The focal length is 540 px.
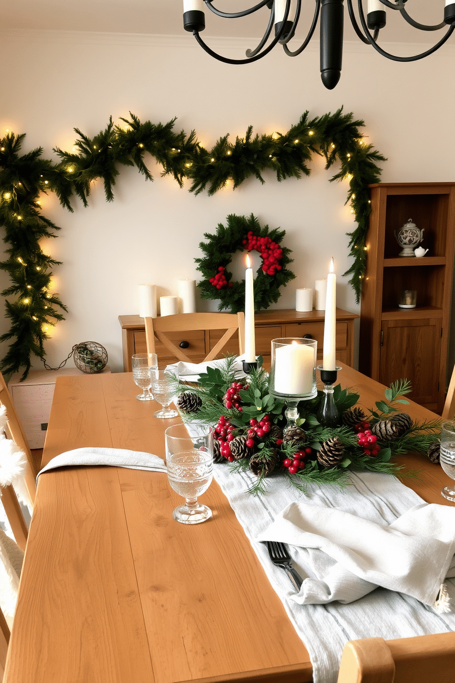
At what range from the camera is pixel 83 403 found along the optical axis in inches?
66.1

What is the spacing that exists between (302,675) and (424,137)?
3.77m

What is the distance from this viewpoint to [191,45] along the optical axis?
11.0 feet

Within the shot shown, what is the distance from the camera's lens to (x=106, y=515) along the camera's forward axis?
0.99m

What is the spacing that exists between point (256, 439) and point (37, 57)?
3011mm

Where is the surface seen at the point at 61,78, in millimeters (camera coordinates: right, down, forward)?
(-987, -1563, 3217)

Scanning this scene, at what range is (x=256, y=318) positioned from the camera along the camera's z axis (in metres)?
3.35

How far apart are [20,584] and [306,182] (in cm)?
326

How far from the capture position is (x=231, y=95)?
343cm

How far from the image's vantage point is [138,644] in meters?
0.66

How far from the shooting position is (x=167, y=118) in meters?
3.37

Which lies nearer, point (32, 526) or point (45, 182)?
point (32, 526)

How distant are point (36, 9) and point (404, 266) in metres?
2.68

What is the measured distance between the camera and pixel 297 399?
108cm

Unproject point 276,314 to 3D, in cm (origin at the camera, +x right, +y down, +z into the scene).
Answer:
(31, -17, 346)

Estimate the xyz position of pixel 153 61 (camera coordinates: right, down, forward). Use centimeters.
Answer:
(-45, -171, 331)

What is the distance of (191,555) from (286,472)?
333 millimetres

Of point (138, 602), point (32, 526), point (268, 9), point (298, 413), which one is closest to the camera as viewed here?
point (138, 602)

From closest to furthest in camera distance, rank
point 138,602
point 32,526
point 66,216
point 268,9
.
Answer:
point 138,602 < point 32,526 < point 268,9 < point 66,216

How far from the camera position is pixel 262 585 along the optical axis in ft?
2.53

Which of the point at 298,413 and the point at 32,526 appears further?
the point at 298,413

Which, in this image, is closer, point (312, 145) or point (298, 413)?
point (298, 413)

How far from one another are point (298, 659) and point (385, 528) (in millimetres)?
285
